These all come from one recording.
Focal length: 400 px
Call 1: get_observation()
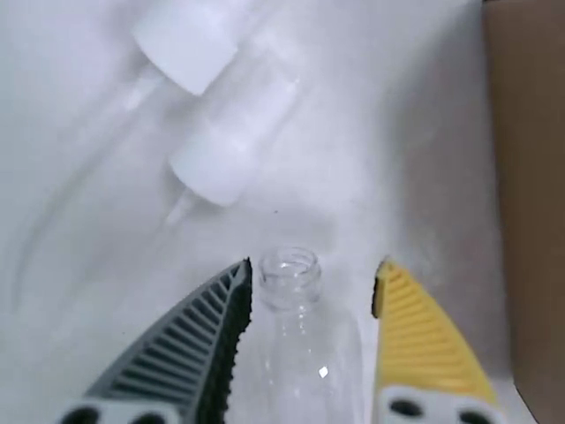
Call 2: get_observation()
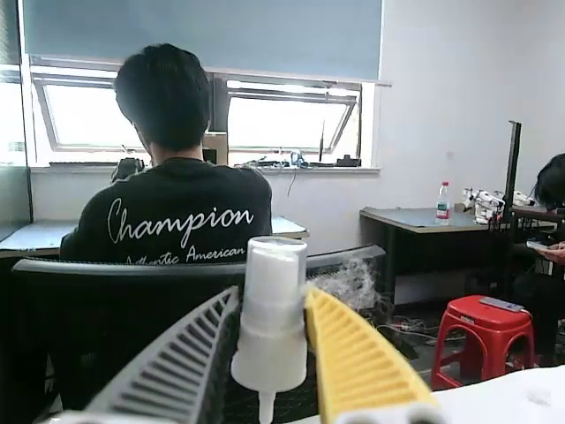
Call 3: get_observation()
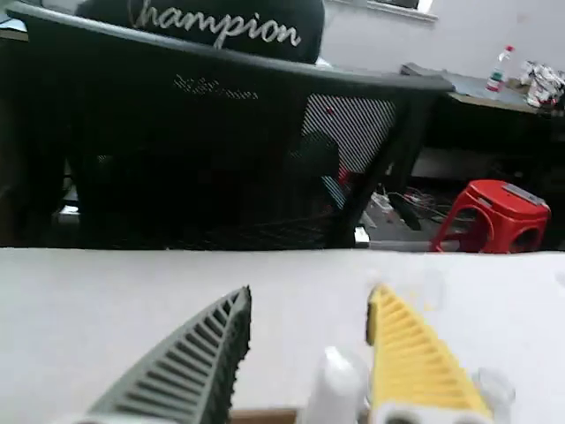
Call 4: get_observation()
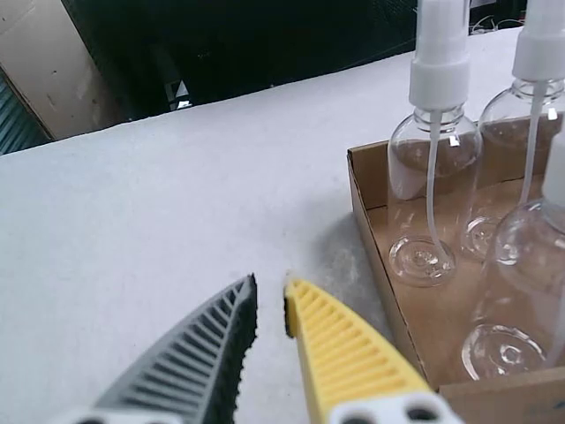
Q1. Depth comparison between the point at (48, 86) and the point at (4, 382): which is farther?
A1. The point at (48, 86)

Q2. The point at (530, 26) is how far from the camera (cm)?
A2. Approx. 23.8 centimetres

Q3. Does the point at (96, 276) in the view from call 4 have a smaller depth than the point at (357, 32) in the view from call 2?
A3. Yes

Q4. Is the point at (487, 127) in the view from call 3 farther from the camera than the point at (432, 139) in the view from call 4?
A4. Yes

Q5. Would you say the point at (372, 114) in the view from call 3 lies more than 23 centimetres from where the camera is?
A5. Yes

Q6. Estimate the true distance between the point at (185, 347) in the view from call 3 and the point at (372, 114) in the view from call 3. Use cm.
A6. Approx. 53.2 centimetres

